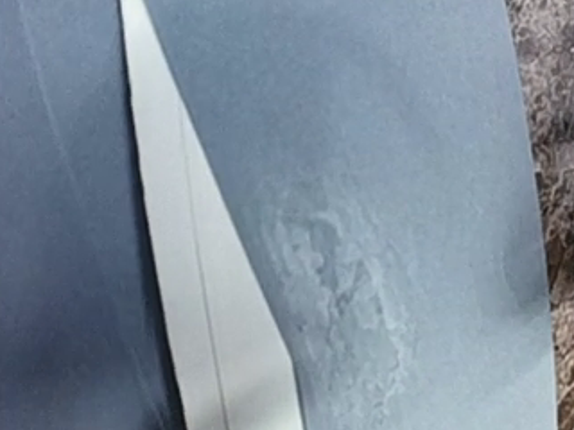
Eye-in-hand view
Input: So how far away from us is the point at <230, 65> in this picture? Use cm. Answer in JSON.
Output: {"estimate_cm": 11.0}
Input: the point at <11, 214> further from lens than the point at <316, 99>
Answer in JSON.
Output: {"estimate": false}
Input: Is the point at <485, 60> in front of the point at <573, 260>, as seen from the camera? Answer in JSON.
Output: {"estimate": true}
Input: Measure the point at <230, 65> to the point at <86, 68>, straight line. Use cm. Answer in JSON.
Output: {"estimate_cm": 2.7}
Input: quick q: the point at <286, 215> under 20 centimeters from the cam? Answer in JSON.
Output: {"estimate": true}
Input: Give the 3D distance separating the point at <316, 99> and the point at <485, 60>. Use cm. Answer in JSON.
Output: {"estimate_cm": 5.2}
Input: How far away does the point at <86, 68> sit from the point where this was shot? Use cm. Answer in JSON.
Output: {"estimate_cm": 9.7}
